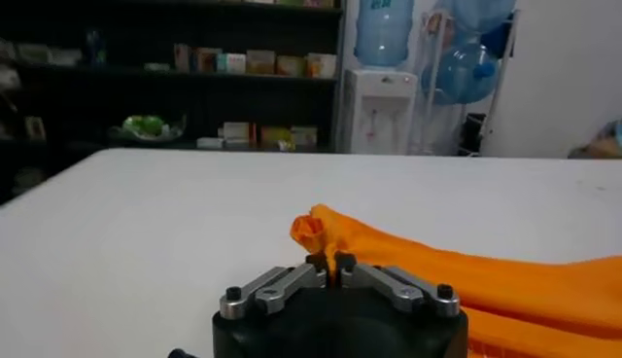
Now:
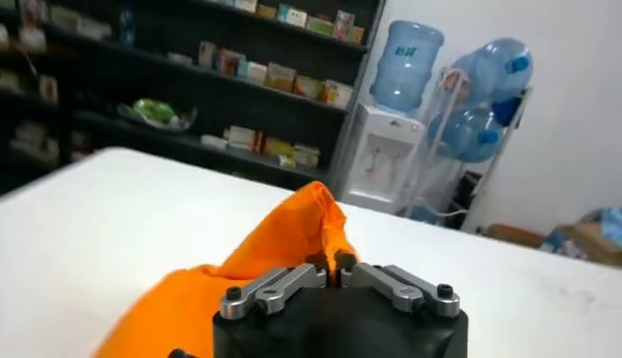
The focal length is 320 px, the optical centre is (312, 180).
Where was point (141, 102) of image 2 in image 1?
[129, 119]
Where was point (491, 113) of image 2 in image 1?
[482, 46]
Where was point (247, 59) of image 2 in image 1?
[224, 52]
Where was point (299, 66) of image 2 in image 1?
[277, 46]
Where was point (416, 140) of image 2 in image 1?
[411, 92]
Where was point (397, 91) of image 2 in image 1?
[381, 47]
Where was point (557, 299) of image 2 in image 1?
[598, 197]
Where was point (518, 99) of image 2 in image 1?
[507, 25]
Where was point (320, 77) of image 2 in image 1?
[300, 53]
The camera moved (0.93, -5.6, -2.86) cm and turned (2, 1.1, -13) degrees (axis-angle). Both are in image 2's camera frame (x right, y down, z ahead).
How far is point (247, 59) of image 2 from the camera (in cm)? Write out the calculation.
Match in image 1: (224, 52)
Lens distortion: small
Without the rotation = (224, 52) rotated by (-2, -1.1, 13) degrees = (248, 47)
Disparity in y = 47 − 59 = -12 px
Pixels from centre = 47 − 180 = -133 px
Depth = (focal length × move down − pixels from centre × move ahead) ÷ disparity = (320 × (-5.6) − (-133) × (-2.86)) ÷ (-12) = (-1792 − 380.38) ÷ (-12) = -2172.38 ÷ (-12) = 181.0 cm
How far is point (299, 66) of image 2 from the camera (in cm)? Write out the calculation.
Match in image 1: (277, 46)
Lens distortion: small
Without the rotation = (277, 46) rotated by (-2, -1.1, 13) degrees = (301, 54)
Disparity in y = 54 − 66 = -12 px
Pixels from centre = 54 − 180 = -126 px
Depth = (focal length × move down − pixels from centre × move ahead) ÷ disparity = (320 × (-5.6) − (-126) × (-2.86)) ÷ (-12) = (-1792 − 360.36) ÷ (-12) = -2152.36 ÷ (-12) = 179.4 cm
